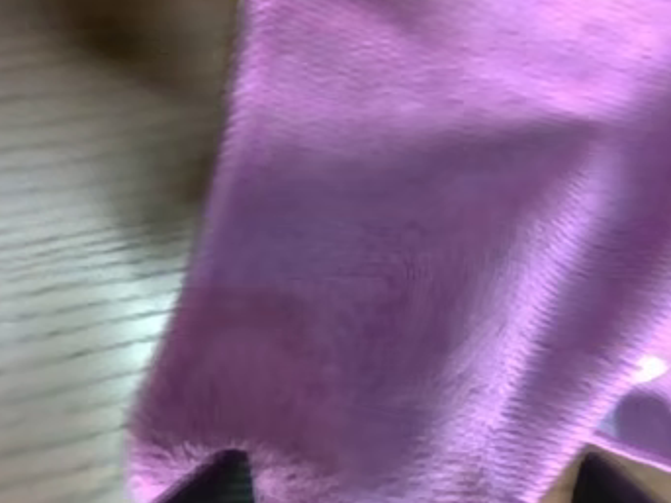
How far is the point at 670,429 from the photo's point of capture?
0.764 feet

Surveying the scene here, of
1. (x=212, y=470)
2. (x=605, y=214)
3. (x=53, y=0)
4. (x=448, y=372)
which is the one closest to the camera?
(x=212, y=470)

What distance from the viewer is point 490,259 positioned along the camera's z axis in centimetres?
15.5

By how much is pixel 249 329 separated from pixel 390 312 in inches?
1.31

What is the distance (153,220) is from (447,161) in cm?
7.2

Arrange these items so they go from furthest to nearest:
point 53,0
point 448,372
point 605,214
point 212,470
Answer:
point 605,214 → point 448,372 → point 53,0 → point 212,470

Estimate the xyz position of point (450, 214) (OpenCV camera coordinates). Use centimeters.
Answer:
(2.9, -0.9, 15.8)

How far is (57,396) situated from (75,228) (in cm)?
4.5

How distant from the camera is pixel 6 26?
0.419ft

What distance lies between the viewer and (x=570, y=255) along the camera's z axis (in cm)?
16.8

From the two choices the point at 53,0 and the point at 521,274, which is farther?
the point at 521,274

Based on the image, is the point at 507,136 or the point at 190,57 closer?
the point at 190,57

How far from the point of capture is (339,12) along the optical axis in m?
0.14

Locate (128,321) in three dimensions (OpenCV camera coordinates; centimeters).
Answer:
(-4.9, 1.7, 15.9)

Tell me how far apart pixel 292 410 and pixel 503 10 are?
106 millimetres

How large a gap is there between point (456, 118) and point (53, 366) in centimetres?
11.6

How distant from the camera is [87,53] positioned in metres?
0.13

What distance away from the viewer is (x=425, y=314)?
0.15 metres

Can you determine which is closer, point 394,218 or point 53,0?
point 53,0

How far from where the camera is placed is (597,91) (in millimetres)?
169

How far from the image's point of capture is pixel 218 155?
0.487 ft

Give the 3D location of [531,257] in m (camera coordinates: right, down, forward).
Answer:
(0.050, 0.001, 0.159)

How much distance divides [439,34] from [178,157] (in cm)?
6.6
